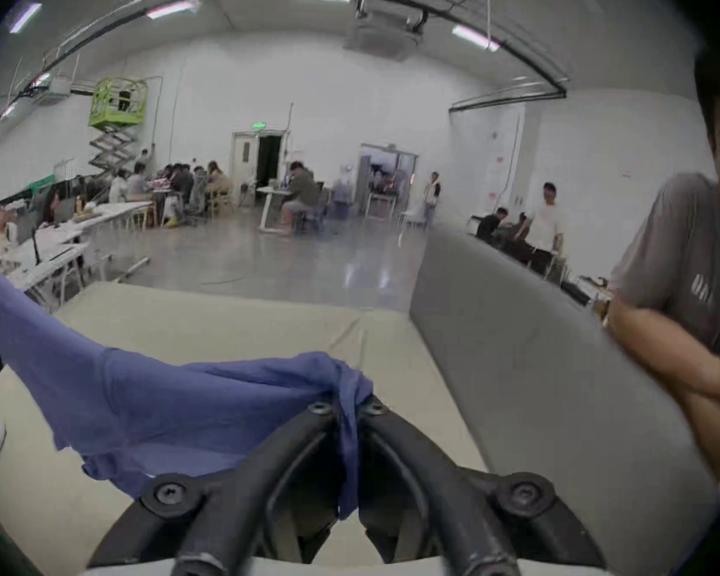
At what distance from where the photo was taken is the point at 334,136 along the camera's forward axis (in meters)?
5.611

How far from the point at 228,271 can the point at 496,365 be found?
102.00 inches

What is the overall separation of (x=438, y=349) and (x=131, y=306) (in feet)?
4.739

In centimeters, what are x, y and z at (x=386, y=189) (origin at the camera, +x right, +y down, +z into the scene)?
(78.2, -278.4, 655.1)

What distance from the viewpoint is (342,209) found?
5.700 metres

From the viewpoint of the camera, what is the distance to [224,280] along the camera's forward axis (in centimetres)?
222.1

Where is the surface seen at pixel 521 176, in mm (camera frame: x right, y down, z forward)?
(4621, -3138, 5565)

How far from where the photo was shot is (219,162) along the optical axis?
5.278 metres

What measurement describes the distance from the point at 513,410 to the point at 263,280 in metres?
2.374

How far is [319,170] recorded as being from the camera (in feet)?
19.587

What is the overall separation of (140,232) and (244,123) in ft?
12.673

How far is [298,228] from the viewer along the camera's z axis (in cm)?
424.7

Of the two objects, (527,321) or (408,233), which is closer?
(527,321)

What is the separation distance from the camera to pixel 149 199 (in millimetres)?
3169

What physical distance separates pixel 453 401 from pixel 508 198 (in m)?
6.988

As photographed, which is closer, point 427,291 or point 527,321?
point 527,321

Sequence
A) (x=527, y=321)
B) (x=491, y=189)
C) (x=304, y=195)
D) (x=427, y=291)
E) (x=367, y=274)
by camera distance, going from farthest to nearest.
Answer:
(x=491, y=189) > (x=304, y=195) > (x=367, y=274) > (x=427, y=291) > (x=527, y=321)

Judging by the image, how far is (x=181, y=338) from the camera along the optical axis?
30.97 inches

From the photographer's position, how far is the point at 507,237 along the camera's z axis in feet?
11.724

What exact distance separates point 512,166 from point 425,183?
8.721 feet

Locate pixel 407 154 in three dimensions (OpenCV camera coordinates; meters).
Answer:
(1.358, -3.714, 6.145)

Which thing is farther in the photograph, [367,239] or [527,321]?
[367,239]

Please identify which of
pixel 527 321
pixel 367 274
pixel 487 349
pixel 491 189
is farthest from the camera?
pixel 491 189
